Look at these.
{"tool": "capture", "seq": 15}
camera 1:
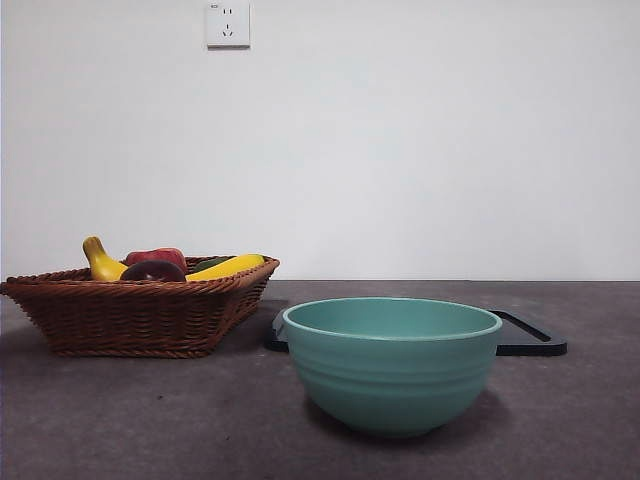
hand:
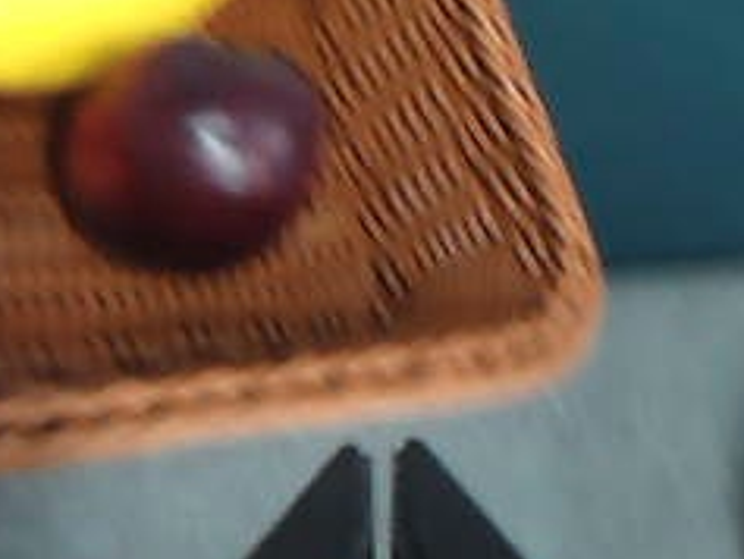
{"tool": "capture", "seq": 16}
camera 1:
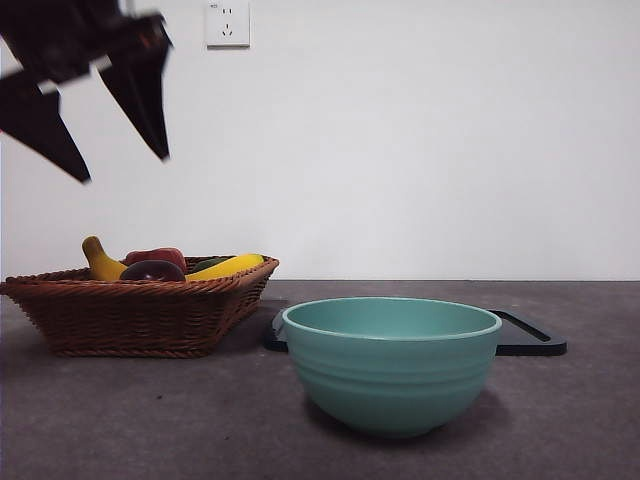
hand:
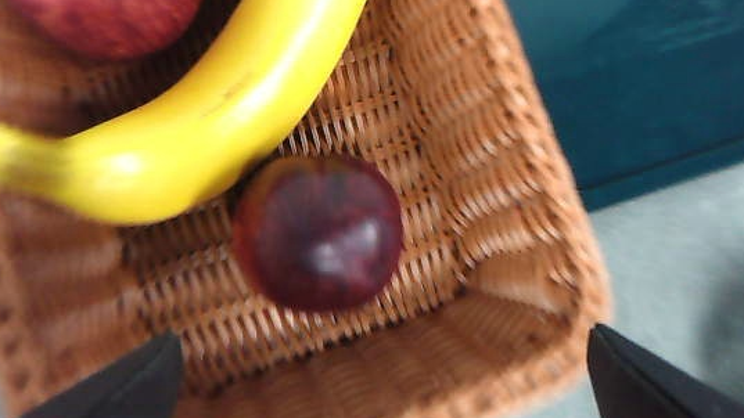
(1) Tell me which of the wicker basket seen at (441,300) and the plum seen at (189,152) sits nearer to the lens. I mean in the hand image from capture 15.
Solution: The plum.
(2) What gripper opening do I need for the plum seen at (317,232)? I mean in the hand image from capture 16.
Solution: Approximately 5.9 cm.
